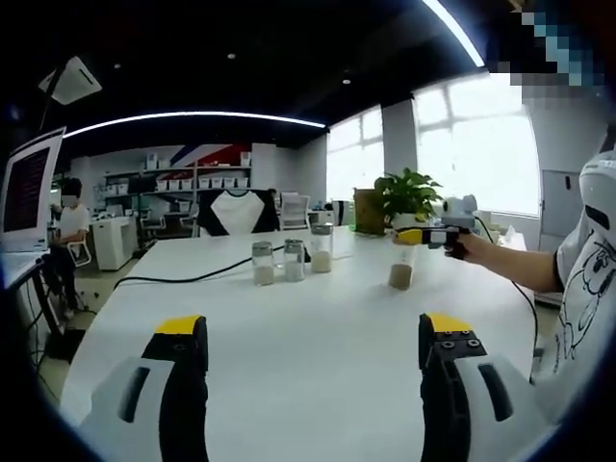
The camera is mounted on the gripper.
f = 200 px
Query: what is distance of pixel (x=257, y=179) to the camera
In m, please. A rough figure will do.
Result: It's about 5.04 m away.
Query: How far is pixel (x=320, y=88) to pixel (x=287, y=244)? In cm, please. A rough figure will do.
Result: Approximately 348 cm.
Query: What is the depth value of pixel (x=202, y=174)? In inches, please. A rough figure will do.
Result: Roughly 173 in from the viewpoint.
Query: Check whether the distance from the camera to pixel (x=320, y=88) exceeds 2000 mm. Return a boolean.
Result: true
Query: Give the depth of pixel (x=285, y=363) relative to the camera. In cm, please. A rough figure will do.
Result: Estimated at 20 cm.
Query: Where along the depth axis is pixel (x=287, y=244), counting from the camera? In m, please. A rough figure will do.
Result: Depth: 0.45 m.
